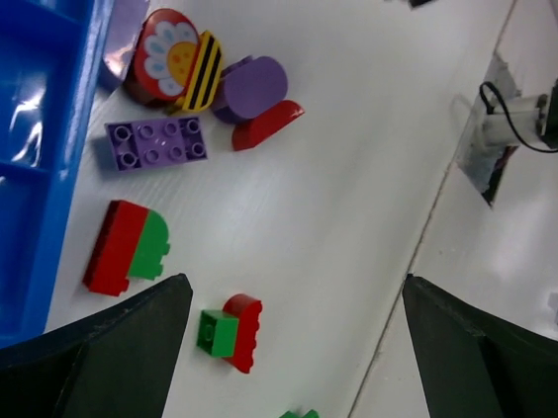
i wonder if the purple brick at (x=162, y=142) is wider than 4.3cm
Reply YES or NO. -> NO
Find the depth of the purple brick at (x=162, y=142). [cm] -> about 26cm
Need to know how long the purple brick at (x=162, y=142) is before moving on. [cm] -> about 6cm
Could you tell me how far apart the purple brick at (x=162, y=142) and the green brick at (x=217, y=326) really are? [cm] -> about 14cm
camera to the green brick at (x=217, y=326) distance pls
[cm] -> about 31cm
